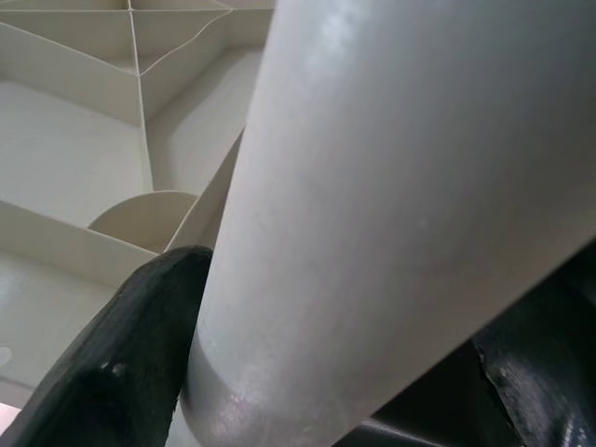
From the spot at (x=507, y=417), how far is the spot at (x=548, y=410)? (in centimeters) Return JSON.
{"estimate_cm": 1.0}
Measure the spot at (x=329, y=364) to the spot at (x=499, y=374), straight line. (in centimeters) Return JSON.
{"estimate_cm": 3.4}
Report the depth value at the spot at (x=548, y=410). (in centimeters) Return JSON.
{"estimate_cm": 6.0}
